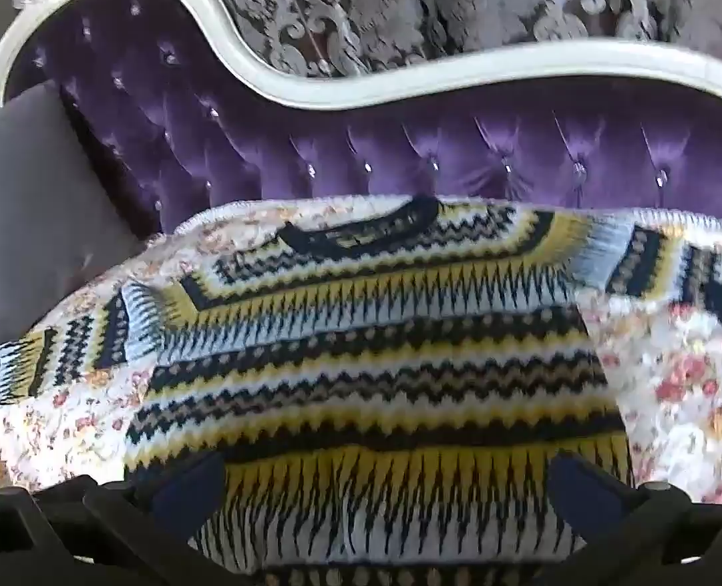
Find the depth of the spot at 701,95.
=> 398 mm.
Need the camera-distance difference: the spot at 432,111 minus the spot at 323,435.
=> 241 mm.
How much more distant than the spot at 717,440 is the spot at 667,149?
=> 195 mm.
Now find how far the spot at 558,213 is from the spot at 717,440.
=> 312 mm.
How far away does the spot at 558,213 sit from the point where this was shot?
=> 496 mm.
